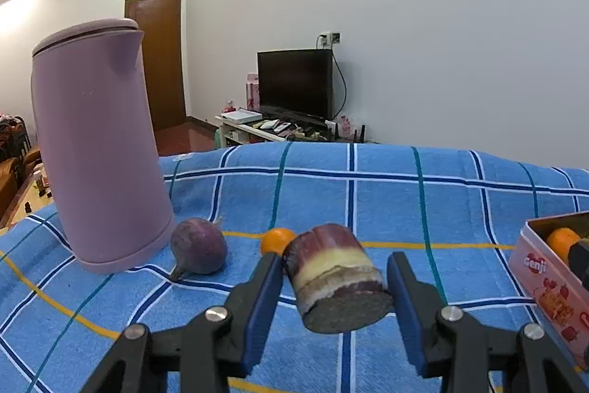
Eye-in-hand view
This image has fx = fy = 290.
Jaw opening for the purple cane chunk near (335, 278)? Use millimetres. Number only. 32
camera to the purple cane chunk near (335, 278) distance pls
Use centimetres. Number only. 9.8
